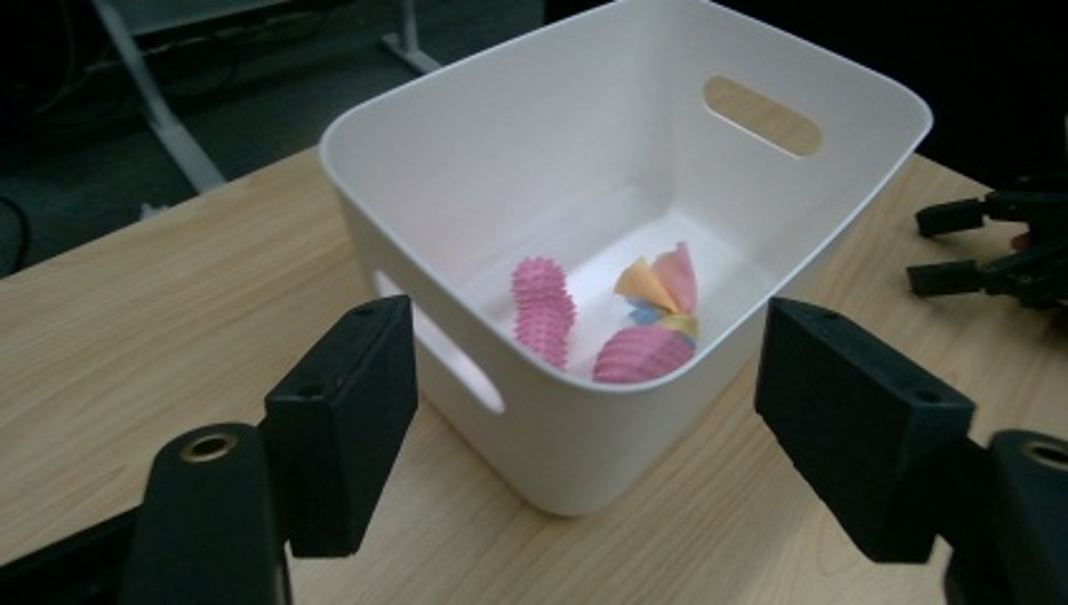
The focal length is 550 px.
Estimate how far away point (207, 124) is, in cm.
145.2
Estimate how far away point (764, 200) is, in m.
0.362
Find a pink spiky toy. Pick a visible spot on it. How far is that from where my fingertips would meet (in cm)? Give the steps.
Where the fingertips would meet: pixel (584, 334), depth ≈ 11.2 cm
Pink spiky toy: pixel (542, 308), depth ≈ 29.4 cm
Forward = object depth − fingertip depth = 29.4 − 11.2 = 18.2 cm
Right of the fingertips ≈ -0.5 cm
Down from the fingertips ≈ -0.3 cm
Total distance = √(forward² + right² + down²) = √(18.2² + (-0.5)² + (-0.3)²) = 18.2 cm
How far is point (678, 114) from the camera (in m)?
0.372
